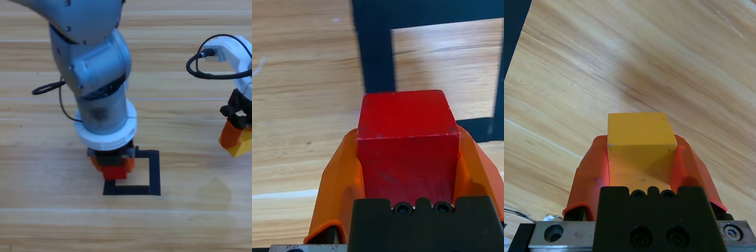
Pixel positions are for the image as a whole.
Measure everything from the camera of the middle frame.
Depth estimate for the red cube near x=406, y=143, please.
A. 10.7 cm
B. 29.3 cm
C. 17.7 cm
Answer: A
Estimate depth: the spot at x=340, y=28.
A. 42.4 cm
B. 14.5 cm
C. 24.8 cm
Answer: B
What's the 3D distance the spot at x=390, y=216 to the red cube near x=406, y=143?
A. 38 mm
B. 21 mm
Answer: A
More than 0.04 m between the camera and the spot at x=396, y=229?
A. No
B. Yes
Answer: B
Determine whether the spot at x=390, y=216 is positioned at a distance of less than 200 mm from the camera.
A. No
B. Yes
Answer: B
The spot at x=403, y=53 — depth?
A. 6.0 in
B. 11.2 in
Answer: A
